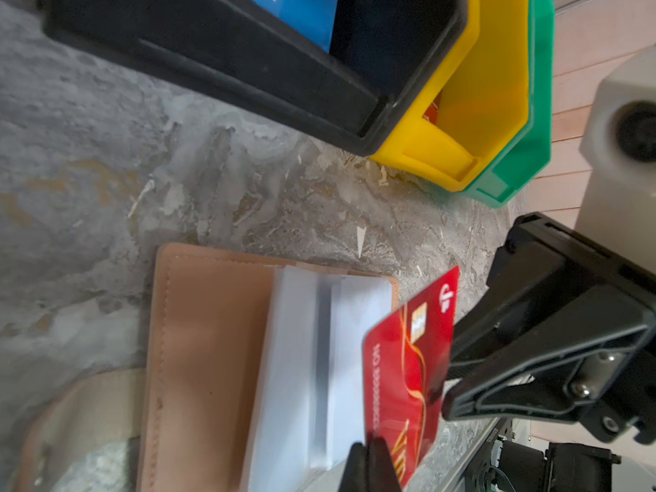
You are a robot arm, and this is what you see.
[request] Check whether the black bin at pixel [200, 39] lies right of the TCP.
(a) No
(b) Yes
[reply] (a)
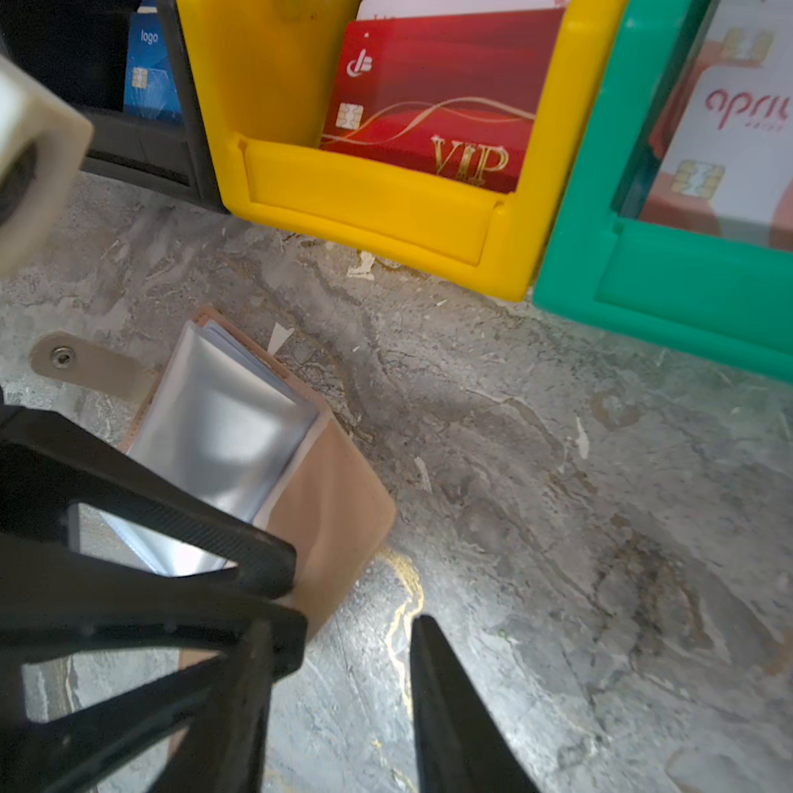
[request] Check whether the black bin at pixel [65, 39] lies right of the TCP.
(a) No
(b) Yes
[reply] (a)
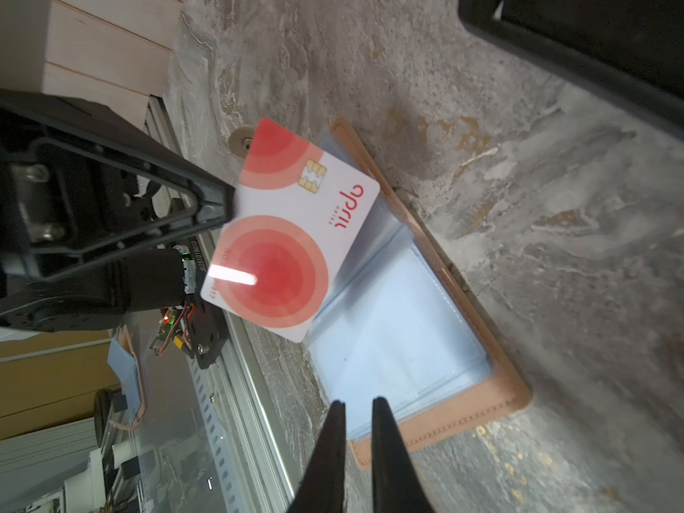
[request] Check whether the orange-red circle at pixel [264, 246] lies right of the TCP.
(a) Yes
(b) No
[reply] (b)
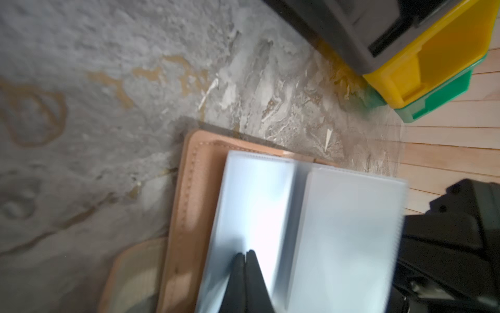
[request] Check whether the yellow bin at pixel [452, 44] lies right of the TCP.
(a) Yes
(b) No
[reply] (a)
